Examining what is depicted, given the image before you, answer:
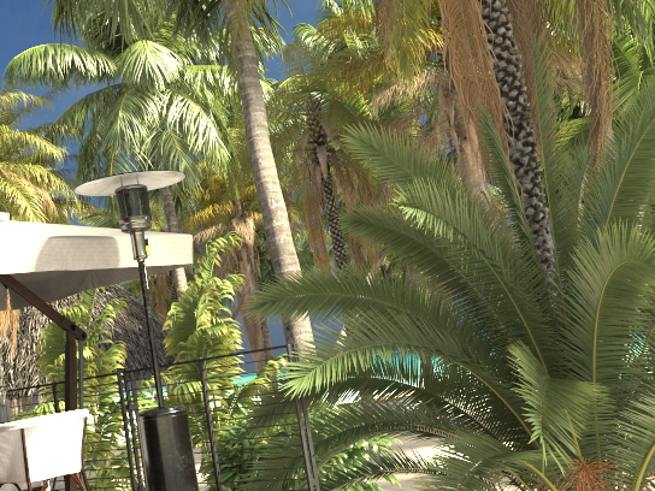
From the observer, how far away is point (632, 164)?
7.40 metres

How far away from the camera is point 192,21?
17.8 metres

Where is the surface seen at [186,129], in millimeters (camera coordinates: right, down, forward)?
(-4095, -3366, 30623)

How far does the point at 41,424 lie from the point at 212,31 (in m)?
13.1

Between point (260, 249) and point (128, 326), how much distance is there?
2222 cm

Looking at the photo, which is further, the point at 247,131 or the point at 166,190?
the point at 166,190

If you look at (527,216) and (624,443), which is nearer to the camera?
(624,443)

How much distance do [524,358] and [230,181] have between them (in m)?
18.1

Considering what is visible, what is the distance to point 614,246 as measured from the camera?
6630mm

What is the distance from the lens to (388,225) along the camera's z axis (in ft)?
30.8

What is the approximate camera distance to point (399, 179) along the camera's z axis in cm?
820

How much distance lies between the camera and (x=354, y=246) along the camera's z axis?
25164 mm

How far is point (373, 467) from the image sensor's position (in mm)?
8227

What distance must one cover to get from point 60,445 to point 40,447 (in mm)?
138

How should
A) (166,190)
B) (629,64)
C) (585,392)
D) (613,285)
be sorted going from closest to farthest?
(585,392) < (613,285) < (629,64) < (166,190)

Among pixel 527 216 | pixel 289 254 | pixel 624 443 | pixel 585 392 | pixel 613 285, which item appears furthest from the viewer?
pixel 289 254

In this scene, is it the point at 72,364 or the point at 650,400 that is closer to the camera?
the point at 650,400

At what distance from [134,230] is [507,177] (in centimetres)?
376

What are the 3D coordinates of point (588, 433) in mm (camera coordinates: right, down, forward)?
(1774, 1287, 7515)

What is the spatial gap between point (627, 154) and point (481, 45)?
114 inches

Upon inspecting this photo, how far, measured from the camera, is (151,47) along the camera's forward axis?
29304 mm

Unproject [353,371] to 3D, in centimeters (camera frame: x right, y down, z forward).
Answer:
(21, 103, 880)

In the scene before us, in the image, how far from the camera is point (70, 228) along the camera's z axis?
7384mm
